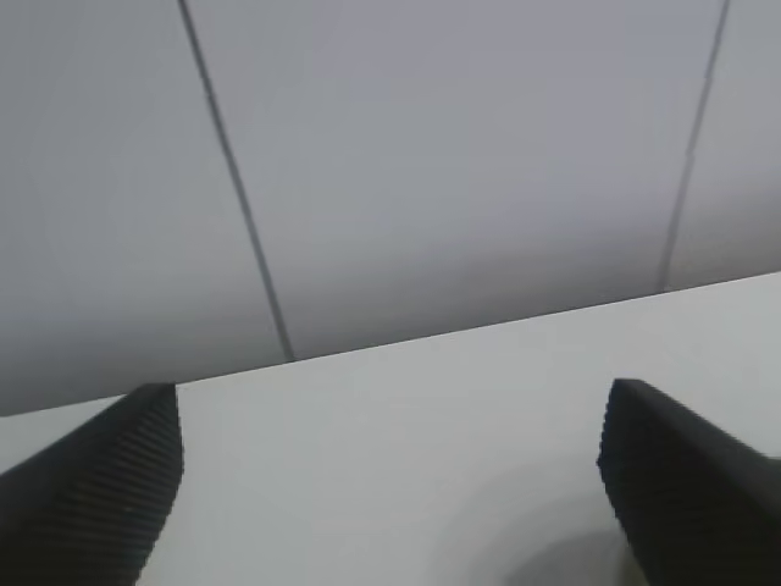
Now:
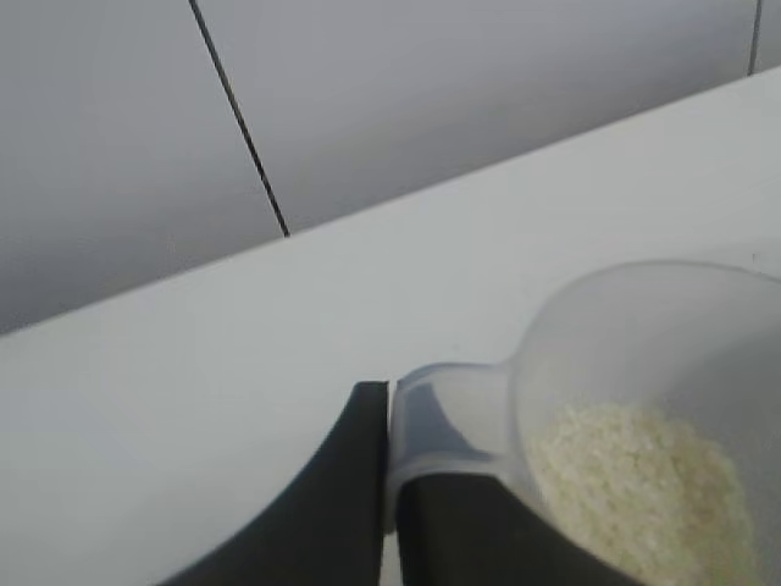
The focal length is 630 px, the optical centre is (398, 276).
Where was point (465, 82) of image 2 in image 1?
[463, 241]
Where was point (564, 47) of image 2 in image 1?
[545, 225]
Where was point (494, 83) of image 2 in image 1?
[486, 244]
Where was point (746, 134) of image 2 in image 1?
[660, 344]
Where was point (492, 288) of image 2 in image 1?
[452, 442]
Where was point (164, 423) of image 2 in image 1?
[201, 507]
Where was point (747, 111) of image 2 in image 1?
[667, 322]
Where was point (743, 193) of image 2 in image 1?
hidden
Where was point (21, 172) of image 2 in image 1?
[107, 273]
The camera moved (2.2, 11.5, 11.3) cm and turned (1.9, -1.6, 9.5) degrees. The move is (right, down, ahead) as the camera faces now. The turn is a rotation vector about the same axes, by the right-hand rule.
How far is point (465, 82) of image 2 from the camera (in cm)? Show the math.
Same point in image 1: (463, 241)
Lens distortion: small
With the camera's turn undone = (463, 241) rotated by (-1.9, 1.6, -9.5) degrees = (476, 250)
Parallax in y = 250 − 82 = 168 px
Pixels from centre = 250 − 276 = -26 px
Depth = (focal length × move down − pixels from centre × move ahead) ÷ parallax = (630 × 11.5 − (-26) × 11.3) ÷ 168 = (7245 − (-293.8)) ÷ 168 = 7538.8 ÷ 168 = 44.9 cm
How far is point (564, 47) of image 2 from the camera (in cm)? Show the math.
Same point in image 1: (545, 225)
Lens distortion: small
With the camera's turn undone = (545, 225) rotated by (-1.9, 1.6, -9.5) degrees = (554, 221)
Parallax in y = 221 − 47 = 174 px
Pixels from centre = 221 − 276 = -55 px
Depth = (focal length × move down − pixels from centre × move ahead) ÷ parallax = (630 × 11.5 − (-55) × 11.3) ÷ 174 = (7245 − (-621.5)) ÷ 174 = 7866.5 ÷ 174 = 45.2 cm
